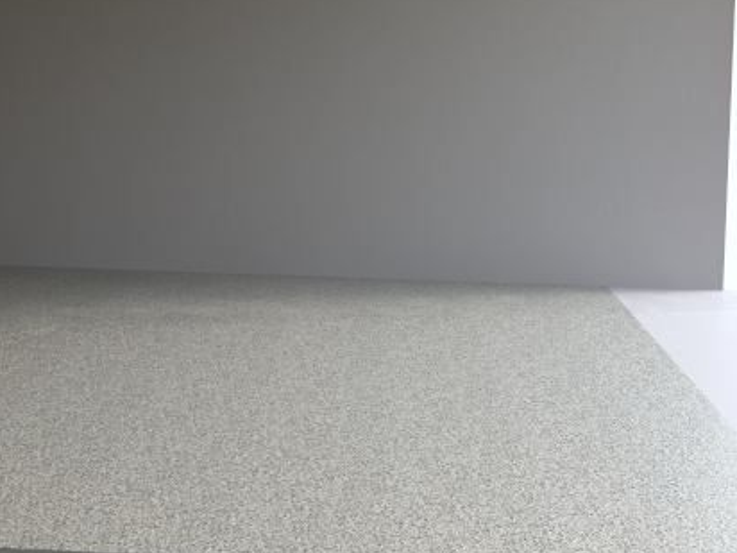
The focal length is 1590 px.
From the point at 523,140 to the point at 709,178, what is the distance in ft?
2.64

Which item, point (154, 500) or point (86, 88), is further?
point (86, 88)

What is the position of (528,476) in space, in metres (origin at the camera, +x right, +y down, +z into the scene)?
(0.39, 0.49, 4.05)

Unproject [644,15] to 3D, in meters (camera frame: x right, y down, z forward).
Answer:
(1.18, -1.12, 6.79)

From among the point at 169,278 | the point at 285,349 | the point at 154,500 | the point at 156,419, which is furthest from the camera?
the point at 169,278

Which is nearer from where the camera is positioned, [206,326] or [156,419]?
[156,419]

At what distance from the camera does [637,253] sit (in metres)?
6.96

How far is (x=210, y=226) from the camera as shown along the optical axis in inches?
273

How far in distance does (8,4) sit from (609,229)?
2.79 metres

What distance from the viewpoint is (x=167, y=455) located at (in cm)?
410

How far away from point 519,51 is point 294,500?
3488 mm

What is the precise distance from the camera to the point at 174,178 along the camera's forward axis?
6908mm

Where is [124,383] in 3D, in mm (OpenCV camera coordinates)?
(-745, 326, 4850)

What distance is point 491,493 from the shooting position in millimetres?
3901

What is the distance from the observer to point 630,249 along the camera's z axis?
696 cm

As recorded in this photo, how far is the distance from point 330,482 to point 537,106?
3280 mm

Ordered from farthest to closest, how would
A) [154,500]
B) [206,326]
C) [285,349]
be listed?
[206,326]
[285,349]
[154,500]

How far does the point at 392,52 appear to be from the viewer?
6818 millimetres

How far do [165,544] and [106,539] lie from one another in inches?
5.1

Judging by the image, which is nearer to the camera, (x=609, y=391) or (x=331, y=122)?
(x=609, y=391)

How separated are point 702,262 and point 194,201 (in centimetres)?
221

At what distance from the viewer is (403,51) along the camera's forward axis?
682 centimetres

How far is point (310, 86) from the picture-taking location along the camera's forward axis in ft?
22.4
